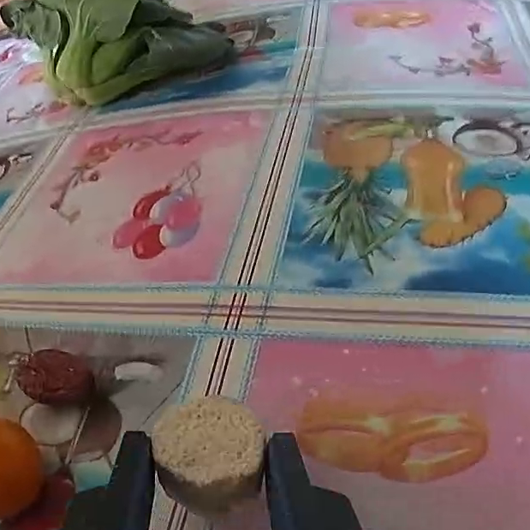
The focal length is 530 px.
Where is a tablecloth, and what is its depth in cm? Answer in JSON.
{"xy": [427, 246], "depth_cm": 17.6}
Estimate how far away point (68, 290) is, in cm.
21.2
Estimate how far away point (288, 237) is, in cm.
19.7
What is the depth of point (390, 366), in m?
0.151
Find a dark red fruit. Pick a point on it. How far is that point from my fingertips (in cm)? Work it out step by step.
Where the fingertips would meet: pixel (213, 456), depth ≈ 12.9 cm
Dark red fruit: pixel (54, 377), depth ≈ 16.5 cm
Forward = object depth − fingertip depth = 16.5 − 12.9 = 3.6 cm
Right of the fingertips ≈ -5.1 cm
Down from the fingertips ≈ -1.5 cm
Total distance = √(forward² + right² + down²) = √(3.6² + (-5.1)² + (-1.5)²) = 6.4 cm
